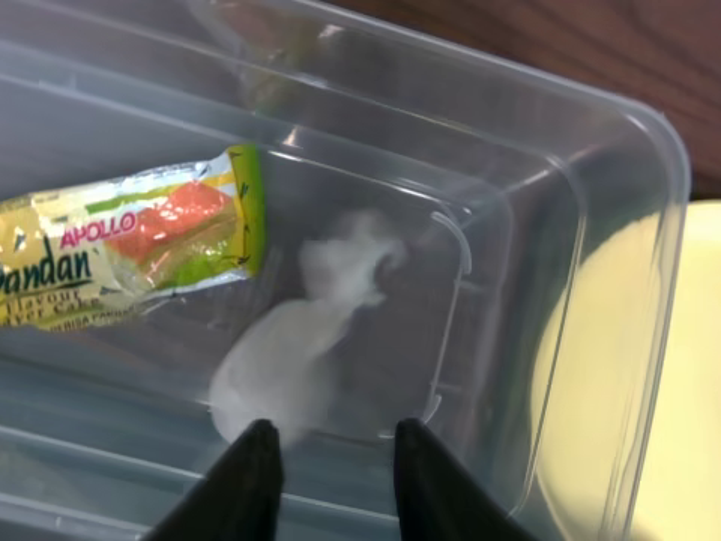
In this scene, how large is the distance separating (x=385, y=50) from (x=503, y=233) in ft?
0.32

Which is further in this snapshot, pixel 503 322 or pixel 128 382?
pixel 503 322

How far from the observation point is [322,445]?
0.682ft

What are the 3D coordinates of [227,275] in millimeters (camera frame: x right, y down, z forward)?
(-56, 2, 201)

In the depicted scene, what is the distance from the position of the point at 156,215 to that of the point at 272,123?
2.67 inches

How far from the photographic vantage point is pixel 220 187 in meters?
0.19

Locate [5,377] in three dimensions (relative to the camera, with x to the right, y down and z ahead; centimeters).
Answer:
(-14.7, 4.5, 19.2)

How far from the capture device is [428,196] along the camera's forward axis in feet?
0.74

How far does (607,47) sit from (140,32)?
0.745 feet

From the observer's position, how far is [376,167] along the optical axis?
22.4 cm

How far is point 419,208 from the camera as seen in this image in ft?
0.74

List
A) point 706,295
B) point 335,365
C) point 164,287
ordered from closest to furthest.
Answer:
point 164,287 → point 335,365 → point 706,295

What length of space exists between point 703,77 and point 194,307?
0.28m

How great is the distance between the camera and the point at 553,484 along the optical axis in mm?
224

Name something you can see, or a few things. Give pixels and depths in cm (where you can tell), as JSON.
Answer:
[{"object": "green-and-orange snack wrapper", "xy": [95, 241], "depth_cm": 18.4}, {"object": "clear tub", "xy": [552, 167]}]

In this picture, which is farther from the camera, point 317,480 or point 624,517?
point 624,517

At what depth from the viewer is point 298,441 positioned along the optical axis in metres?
0.21

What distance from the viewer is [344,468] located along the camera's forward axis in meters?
0.21
